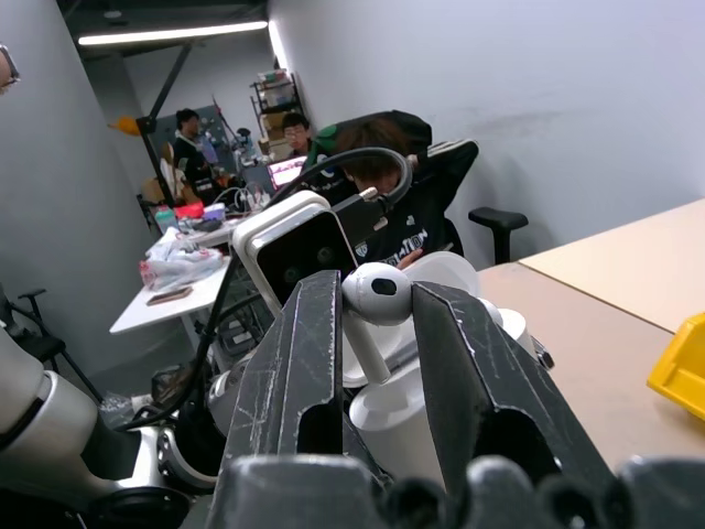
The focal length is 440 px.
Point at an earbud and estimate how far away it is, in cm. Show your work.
Position in the image: (378, 289)
Edges: (377, 262), (377, 324)
Apparent span = 324 - 262 = 62 px
Real span ≈ 1.5 cm
Distance from the camera = focal length * real span / apparent span = 440 * 1.5 / 62 = 10.6 cm
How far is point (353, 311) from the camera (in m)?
0.107
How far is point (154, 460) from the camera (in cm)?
30.3
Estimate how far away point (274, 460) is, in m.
0.046
